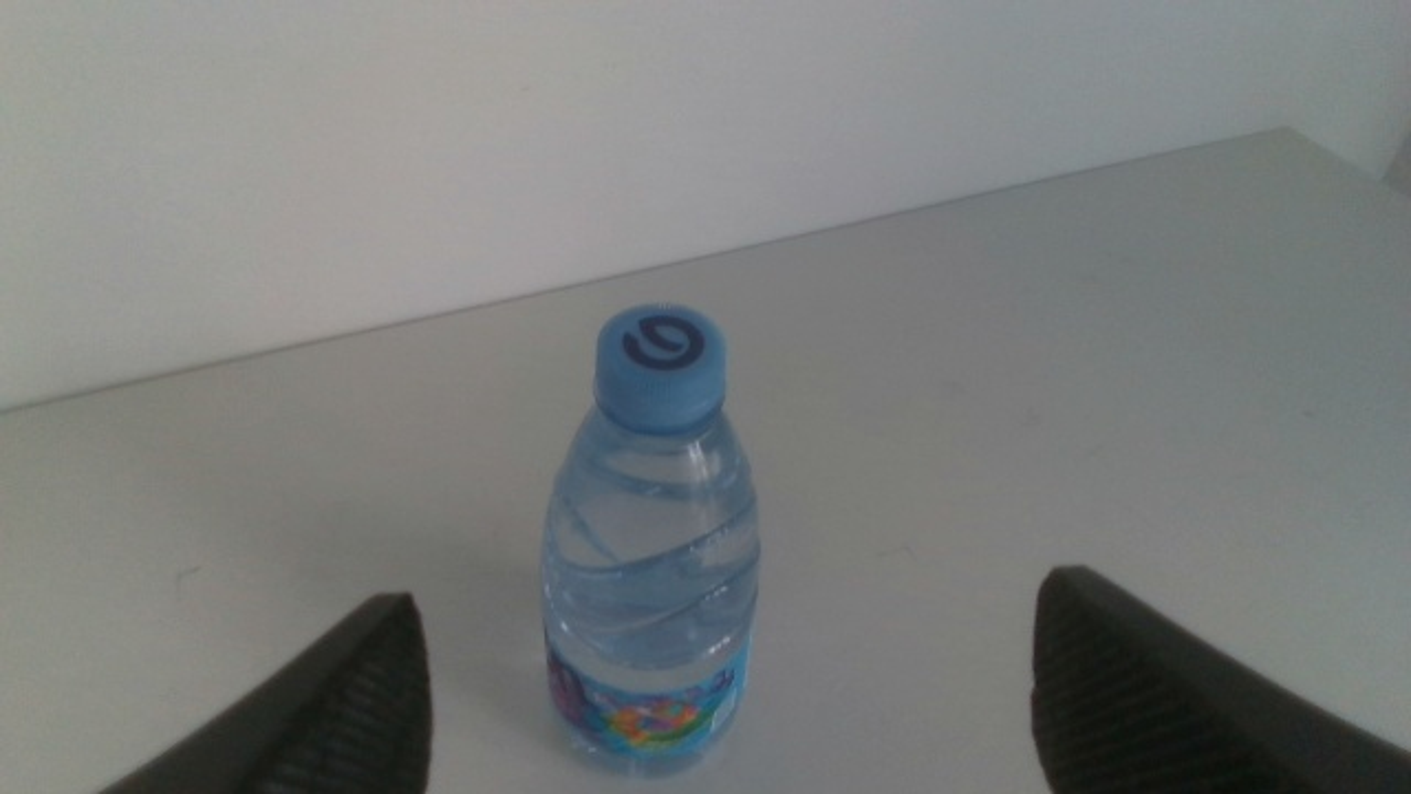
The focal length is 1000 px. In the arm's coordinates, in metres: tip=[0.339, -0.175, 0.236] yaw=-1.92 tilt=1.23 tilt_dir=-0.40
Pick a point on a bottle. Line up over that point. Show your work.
Bottle: pixel (658, 550)
Where the gripper would land: below the image
Offset right in the image ≈ -0.006 m
Offset up in the image ≈ 0.101 m
Image right, in the arm's axes = (cos(yaw), sin(yaw)) = (cos(-1.92), sin(-1.92)) = (-0.342, -0.940)
Image up, in the arm's axes = (-sin(yaw), cos(yaw)) = (0.940, -0.342)
Move = offset right × image right + offset up × image up = -0.006 × (-0.342, -0.940) + 0.101 × (0.940, -0.342) = (0.097, -0.029) m
Target = tip + move = (0.339, -0.175) + (0.097, -0.029) = (0.436, -0.204) m
Distance to move = √(0.097² + (-0.029)²) = 0.101 m
Lined up before the move (within 0.02 m)? 0.101 ≥ 0.02, so no
